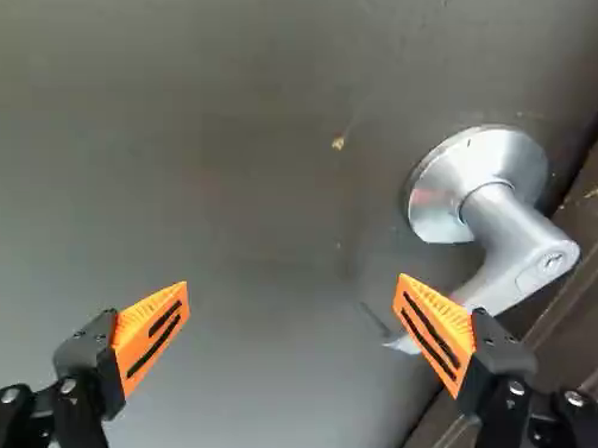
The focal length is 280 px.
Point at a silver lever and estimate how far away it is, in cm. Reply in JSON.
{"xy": [476, 187], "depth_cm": 16.6}
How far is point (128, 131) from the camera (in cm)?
15.9
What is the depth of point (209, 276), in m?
0.221
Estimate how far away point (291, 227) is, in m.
0.198
